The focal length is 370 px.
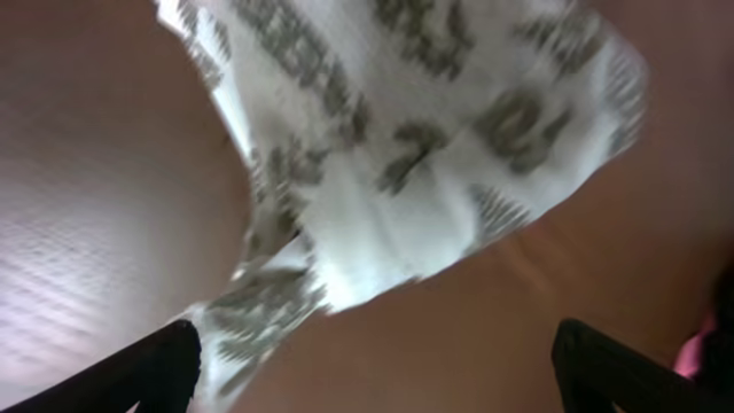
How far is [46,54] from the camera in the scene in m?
0.151

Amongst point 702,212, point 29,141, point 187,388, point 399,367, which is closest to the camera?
point 187,388

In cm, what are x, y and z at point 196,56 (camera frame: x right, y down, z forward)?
(-7.9, -6.9, 16.9)

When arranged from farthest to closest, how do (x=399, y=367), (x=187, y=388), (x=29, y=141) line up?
(x=399, y=367) > (x=29, y=141) > (x=187, y=388)

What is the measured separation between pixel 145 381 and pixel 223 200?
0.410 feet

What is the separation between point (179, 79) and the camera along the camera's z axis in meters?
0.170

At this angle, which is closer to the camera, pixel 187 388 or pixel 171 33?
pixel 187 388

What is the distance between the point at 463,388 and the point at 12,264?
0.286m

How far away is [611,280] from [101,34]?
1.296ft

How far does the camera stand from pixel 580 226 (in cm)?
29.6

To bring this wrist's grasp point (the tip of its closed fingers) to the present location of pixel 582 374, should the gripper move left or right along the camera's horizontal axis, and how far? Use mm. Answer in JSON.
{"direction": "right", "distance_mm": 49}

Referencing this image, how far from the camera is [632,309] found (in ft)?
1.145

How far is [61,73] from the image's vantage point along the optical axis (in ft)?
0.505

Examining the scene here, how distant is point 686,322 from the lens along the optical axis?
0.390 m

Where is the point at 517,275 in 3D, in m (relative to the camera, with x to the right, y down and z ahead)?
(0.113, 0.052, 0.281)

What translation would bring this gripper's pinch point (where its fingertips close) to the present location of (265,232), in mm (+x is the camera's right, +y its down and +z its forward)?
(-53, -21, 100)

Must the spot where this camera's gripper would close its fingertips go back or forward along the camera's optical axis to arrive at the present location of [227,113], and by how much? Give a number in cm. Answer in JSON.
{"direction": "forward", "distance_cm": 8.2}

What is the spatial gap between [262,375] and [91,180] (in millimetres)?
139

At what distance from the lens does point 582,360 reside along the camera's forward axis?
0.083 metres

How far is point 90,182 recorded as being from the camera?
0.546 ft

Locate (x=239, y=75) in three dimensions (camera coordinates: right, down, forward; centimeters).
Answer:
(-6.1, -6.2, 17.4)

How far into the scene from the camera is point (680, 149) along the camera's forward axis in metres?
0.322

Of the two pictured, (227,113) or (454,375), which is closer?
(227,113)

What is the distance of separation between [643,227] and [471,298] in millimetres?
187

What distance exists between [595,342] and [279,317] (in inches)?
6.47

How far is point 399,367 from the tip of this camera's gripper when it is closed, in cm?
18.1

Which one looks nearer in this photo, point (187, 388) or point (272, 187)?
point (187, 388)
